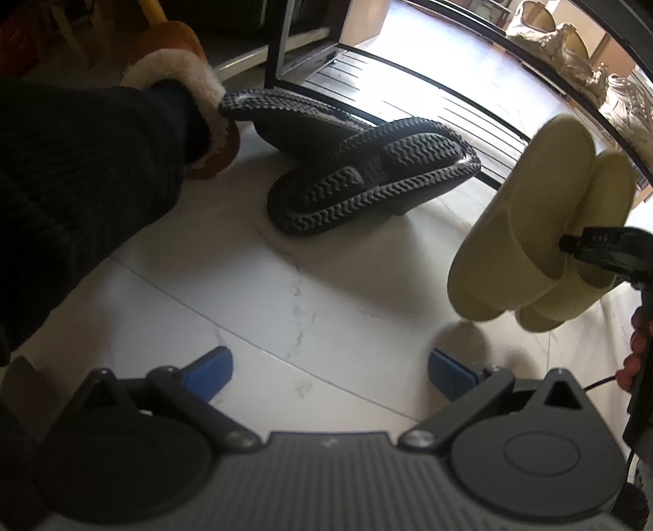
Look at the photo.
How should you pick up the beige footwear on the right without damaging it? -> Grip it gently but firmly by the sides so the soft material isn't crushed, and keep the two pieces together.
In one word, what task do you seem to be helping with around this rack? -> Tidying
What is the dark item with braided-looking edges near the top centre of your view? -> It is a pair of black slippers.
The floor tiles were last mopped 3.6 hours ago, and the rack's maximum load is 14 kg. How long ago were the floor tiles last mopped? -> The floor tiles were last mopped 3.6 hours ago.
depth from camera for the floor seen at (245, 294) -> 296 mm.
